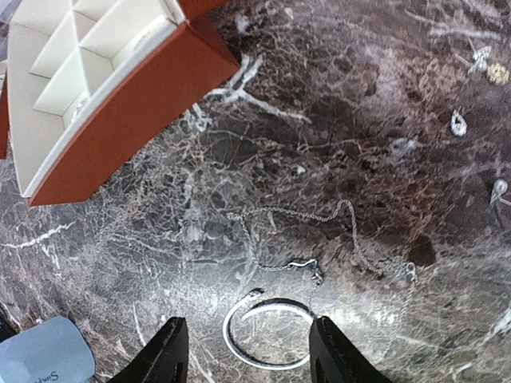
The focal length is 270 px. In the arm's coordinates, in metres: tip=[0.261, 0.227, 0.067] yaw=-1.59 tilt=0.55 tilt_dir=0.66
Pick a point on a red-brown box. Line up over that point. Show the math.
Red-brown box: pixel (128, 96)
Spot straight below the gripper: (286, 280)
Offset right in the image ≈ -0.067 m
Offset up in the image ≈ 0.100 m
Image right, in the arm's axes = (cos(yaw), sin(yaw)) = (cos(-1.59), sin(-1.59)) = (-0.019, -1.000)
Image up, in the arm's axes = (-sin(yaw), cos(yaw)) = (1.000, -0.019)
Move = offset right * image right + offset up * image up = -0.067 * (-0.019, -1.000) + 0.100 * (1.000, -0.019) = (0.101, 0.065) m
Goal = tip + move = (0.261, 0.227) + (0.101, 0.065) = (0.362, 0.292) m
Length of the move = sqrt(0.101^2 + 0.065^2) = 0.120 m
Lined up already (within 0.02 m)? 0.120 >= 0.02, so no
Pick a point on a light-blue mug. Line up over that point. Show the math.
Light-blue mug: pixel (45, 351)
Spot straight below the gripper: (286, 280)
Offset right in the image ≈ -0.226 m
Offset up in the image ≈ -0.109 m
Image right, in the arm's axes = (cos(yaw), sin(yaw)) = (cos(-1.59), sin(-1.59)) = (-0.019, -1.000)
Image up, in the arm's axes = (-sin(yaw), cos(yaw)) = (1.000, -0.019)
Move = offset right * image right + offset up * image up = -0.226 * (-0.019, -1.000) + (-0.109) * (1.000, -0.019) = (-0.105, 0.228) m
Goal = tip + move = (0.261, 0.227) + (-0.105, 0.228) = (0.156, 0.455) m
Length of the move = sqrt((-0.105)^2 + 0.228^2) = 0.251 m
Lined up already (within 0.02 m)? 0.251 >= 0.02, so no
